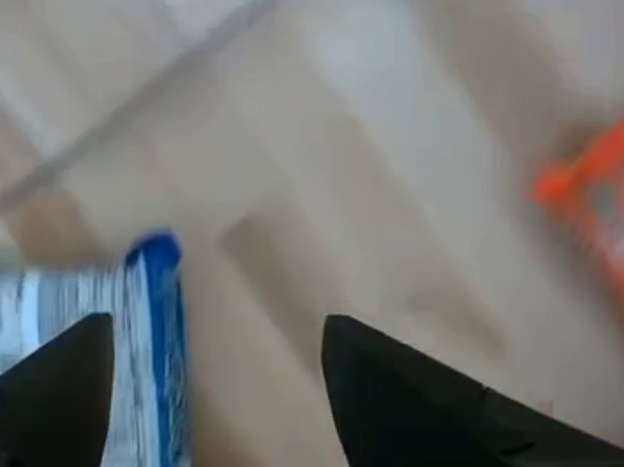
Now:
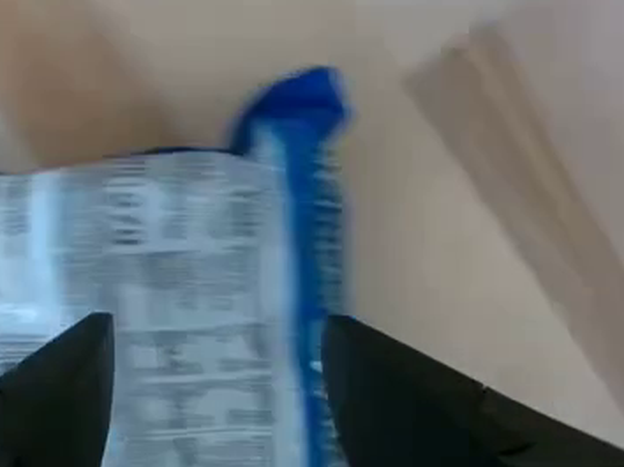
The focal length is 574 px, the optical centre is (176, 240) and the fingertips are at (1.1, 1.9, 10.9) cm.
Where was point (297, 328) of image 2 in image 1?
[156, 354]
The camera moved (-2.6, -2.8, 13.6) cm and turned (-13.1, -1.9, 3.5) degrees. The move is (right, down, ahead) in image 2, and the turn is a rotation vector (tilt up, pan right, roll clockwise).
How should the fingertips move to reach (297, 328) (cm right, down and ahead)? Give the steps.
Match in image 1: (156, 354)
Lens distortion: small
Without the rotation = (156, 354) rotated by (13.1, 1.9, -3.5) degrees = (178, 222)
Disparity in x = 178 - 297 = -119 px
Pixels from centre = 178 - 176 = 2 px
Depth = (focal length · move right - pixels from centre · move ahead) / disparity = (574 · (-2.6) - 2 · 13.6) / (-119) = (-1492.4 - 27.2) / (-119) = -1519.6 / (-119) = 12.8 cm
Right of the camera = (x - centre x) · depth / focal length = (297 - 176) · 12.8 / 574 = 2.7 cm
Down from the camera = (y - centre y) · depth / focal length = (328 - 240) · 12.8 / 574 = 2.0 cm
Offset = (right, down, depth) - fingertips = (2.7, 2.0, 12.8) - (1.1, 1.9, 10.9) = (1.6, 0.1, 1.9) cm
Between the fingers? no
